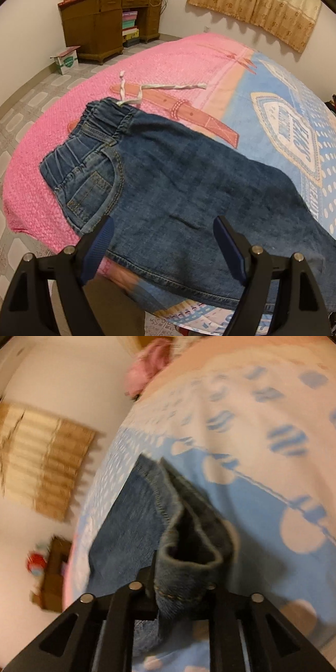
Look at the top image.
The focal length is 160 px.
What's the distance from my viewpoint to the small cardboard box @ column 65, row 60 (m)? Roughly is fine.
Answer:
1.01 m
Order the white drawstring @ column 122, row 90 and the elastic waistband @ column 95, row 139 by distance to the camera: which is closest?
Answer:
The elastic waistband
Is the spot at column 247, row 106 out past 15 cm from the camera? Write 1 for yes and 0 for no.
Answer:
1
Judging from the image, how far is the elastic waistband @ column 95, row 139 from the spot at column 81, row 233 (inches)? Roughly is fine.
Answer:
5 in
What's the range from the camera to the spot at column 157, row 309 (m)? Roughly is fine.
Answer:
0.17 m
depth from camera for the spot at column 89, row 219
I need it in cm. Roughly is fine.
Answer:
17 cm
